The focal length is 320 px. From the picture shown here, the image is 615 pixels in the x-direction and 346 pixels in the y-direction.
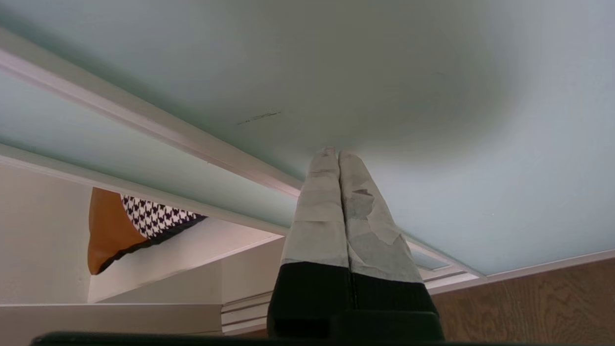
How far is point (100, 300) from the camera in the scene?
0.766 metres

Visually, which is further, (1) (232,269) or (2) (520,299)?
(1) (232,269)

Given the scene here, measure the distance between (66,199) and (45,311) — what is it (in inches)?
10.62

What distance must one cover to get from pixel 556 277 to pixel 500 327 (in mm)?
174

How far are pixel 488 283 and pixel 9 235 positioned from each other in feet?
3.717

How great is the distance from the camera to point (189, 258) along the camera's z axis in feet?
2.033

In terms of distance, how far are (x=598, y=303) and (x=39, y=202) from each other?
1311mm

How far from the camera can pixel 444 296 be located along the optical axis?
845 millimetres

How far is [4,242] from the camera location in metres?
0.685

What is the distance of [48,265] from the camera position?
0.737 metres

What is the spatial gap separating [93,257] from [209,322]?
0.557m

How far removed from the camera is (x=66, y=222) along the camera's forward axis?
0.801m

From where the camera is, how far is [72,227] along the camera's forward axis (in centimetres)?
80.8

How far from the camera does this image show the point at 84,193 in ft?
2.800

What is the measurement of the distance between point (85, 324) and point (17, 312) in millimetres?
142

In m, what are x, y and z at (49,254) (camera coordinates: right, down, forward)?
(-0.617, 0.195, 0.746)

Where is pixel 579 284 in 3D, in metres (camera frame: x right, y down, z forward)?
(0.616, 0.251, 0.708)

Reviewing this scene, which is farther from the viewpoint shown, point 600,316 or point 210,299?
point 210,299

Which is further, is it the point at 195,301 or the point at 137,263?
the point at 195,301

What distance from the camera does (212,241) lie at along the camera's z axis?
23.38 inches

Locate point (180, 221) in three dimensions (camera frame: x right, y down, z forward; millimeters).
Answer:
(-231, 89, 576)
